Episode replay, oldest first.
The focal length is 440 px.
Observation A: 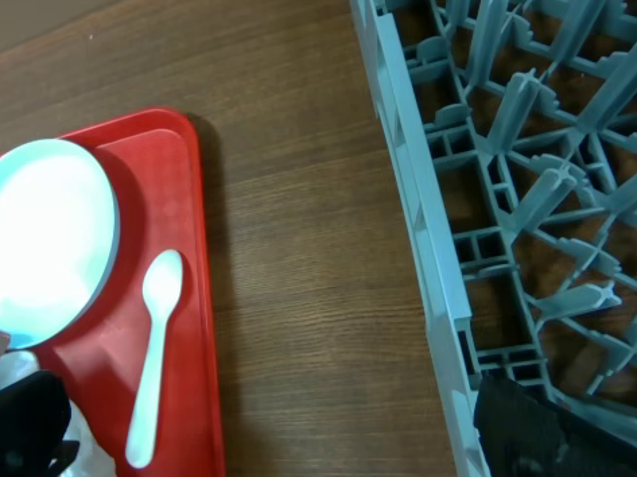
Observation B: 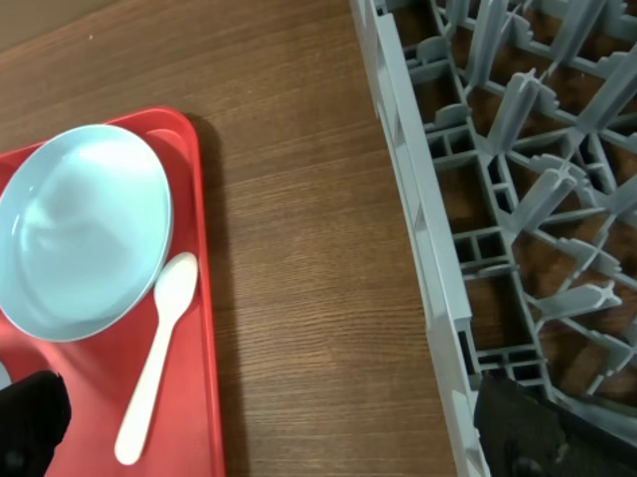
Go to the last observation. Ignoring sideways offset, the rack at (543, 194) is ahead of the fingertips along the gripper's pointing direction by 12.5 centimetres.
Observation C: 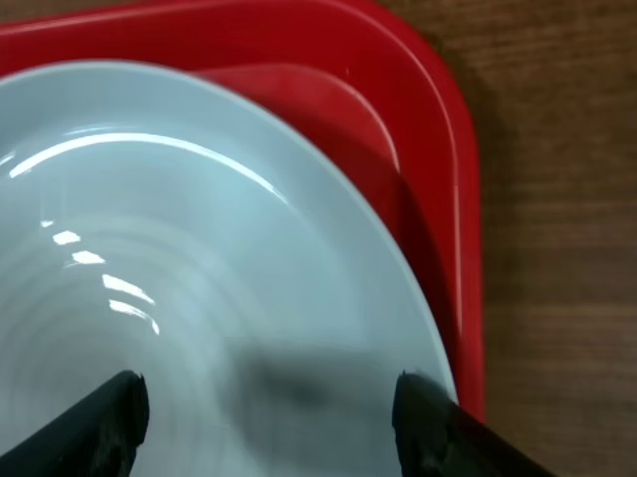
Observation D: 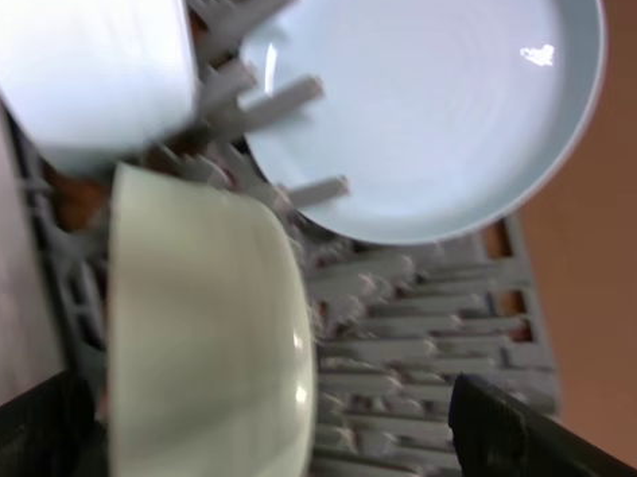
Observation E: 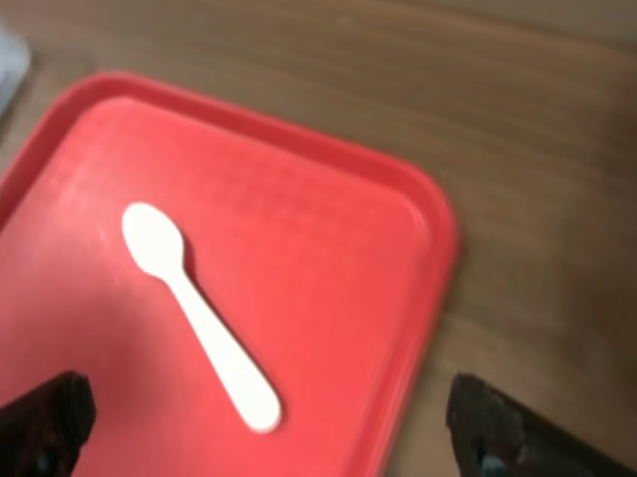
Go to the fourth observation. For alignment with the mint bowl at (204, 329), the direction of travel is left.
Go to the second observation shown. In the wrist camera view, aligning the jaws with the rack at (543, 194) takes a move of 13.0 centimetres right and 0.2 centimetres up.
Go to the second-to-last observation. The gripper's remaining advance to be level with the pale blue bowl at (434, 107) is 18.3 centimetres.
